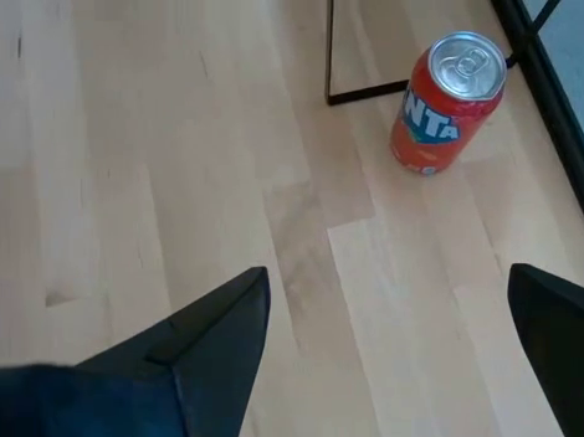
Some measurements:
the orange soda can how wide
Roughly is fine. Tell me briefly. Best guess: 62 mm.
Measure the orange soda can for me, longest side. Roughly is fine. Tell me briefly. That's around 123 mm.
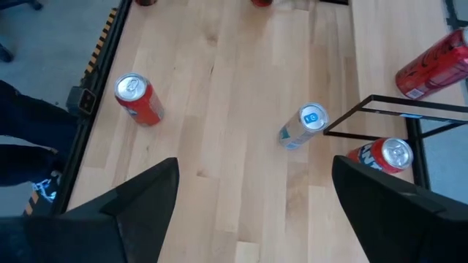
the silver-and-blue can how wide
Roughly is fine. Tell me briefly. Best guess: 50 mm.
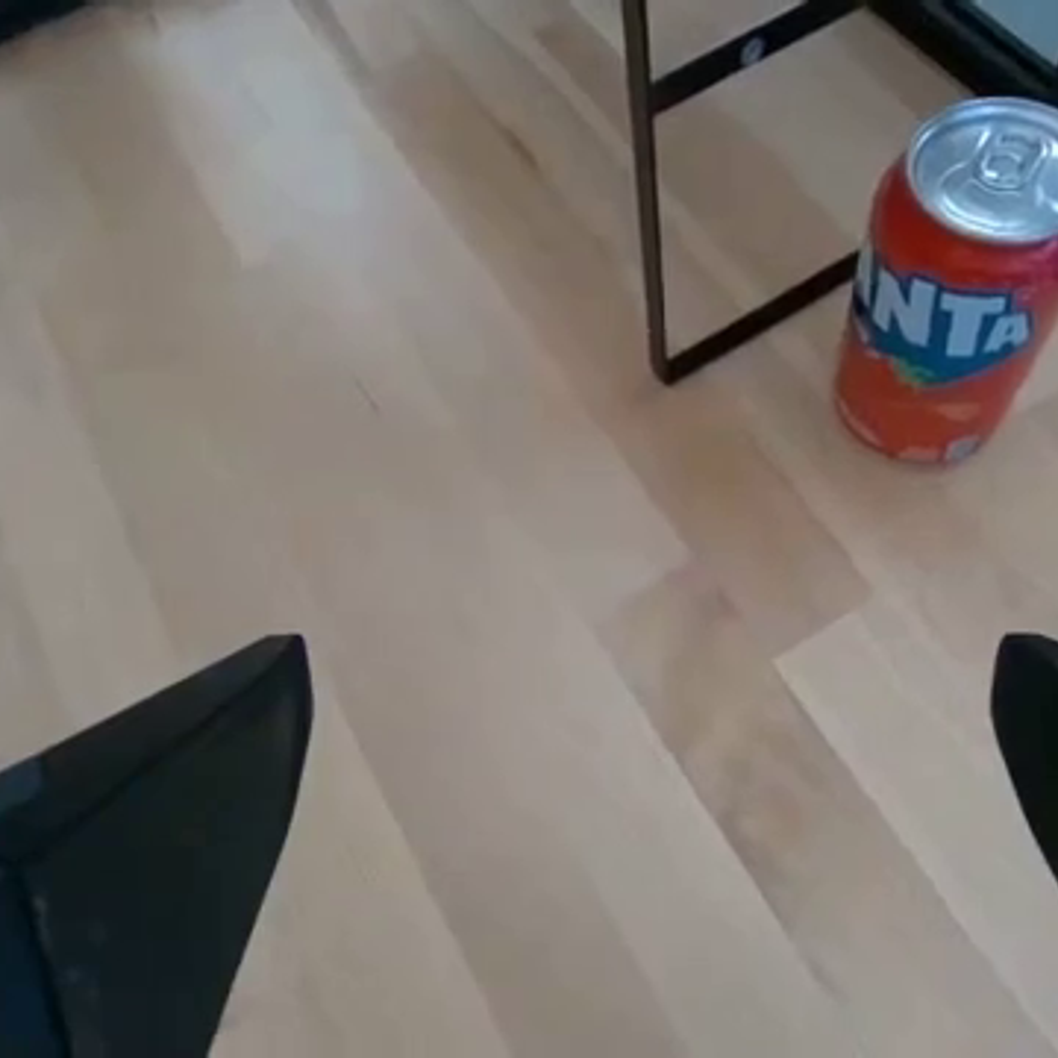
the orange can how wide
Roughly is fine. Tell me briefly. Best guess: 62 mm.
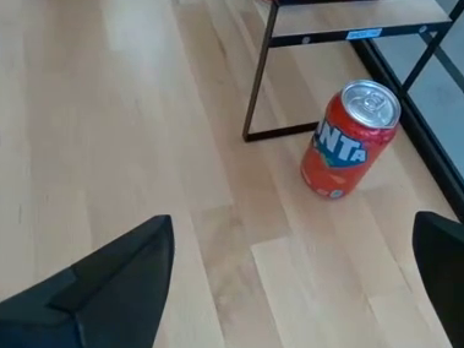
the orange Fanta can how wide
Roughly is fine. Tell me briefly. Best guess: 60 mm.
